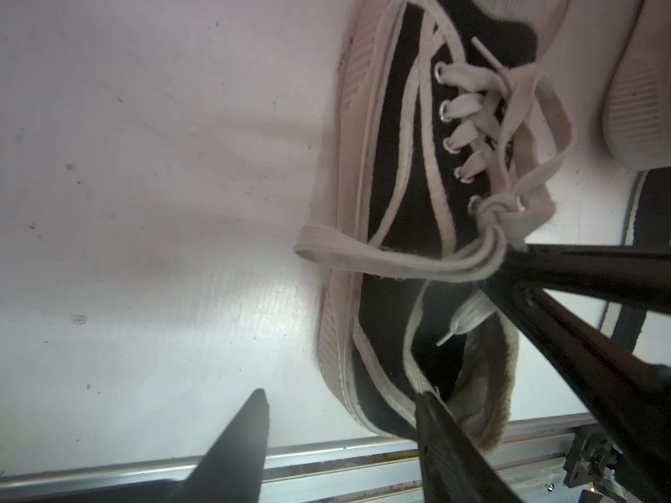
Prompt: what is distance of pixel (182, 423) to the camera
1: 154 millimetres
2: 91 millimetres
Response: 1

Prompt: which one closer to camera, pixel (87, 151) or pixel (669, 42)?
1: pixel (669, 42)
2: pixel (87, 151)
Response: 2

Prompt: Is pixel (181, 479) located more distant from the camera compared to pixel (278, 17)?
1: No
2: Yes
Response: 2

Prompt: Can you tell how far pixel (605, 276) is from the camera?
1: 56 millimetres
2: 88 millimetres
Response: 2

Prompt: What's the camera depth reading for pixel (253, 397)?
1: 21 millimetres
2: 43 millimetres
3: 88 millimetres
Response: 3

